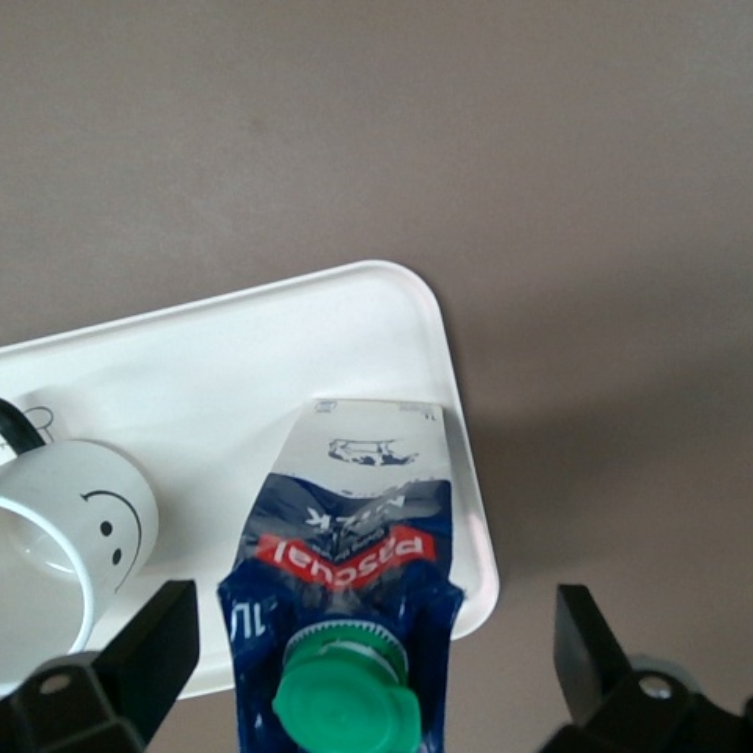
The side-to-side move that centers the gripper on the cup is 21 cm to the left.
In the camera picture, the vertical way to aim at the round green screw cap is down.
